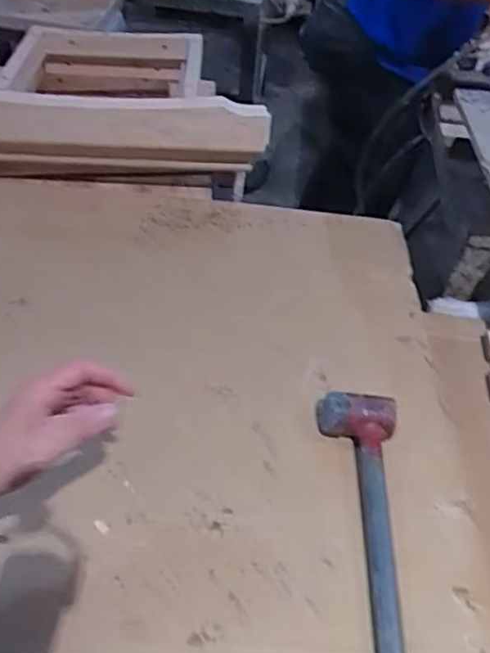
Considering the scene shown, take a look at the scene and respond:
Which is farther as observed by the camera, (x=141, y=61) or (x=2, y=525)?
(x=141, y=61)

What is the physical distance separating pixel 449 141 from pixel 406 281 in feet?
1.294

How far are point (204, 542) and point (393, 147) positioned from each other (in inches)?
38.50

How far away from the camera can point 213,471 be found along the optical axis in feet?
2.100

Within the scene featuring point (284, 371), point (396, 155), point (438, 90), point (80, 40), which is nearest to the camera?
point (284, 371)

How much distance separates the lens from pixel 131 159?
3.097 ft

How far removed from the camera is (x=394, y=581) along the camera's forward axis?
55.0 cm

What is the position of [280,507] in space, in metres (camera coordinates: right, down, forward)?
(0.033, 0.170, 0.619)

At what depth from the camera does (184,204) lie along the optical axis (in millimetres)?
944

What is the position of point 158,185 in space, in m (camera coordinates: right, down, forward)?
(-0.138, -0.225, 1.028)

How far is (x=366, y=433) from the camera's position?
656 millimetres

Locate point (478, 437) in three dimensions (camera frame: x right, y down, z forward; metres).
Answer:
(0.291, 0.138, 0.826)

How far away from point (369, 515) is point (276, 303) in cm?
28.1

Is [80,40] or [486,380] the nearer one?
[486,380]

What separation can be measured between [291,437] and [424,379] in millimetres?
179

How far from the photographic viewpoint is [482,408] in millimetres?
850

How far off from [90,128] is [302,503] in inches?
23.12

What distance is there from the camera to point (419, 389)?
0.729 meters

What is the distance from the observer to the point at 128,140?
2.943 feet

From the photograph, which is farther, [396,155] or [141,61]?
[396,155]

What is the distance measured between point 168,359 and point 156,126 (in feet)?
1.149

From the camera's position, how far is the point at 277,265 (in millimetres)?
833

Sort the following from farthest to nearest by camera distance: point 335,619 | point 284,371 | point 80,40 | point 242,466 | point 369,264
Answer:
1. point 80,40
2. point 369,264
3. point 284,371
4. point 242,466
5. point 335,619
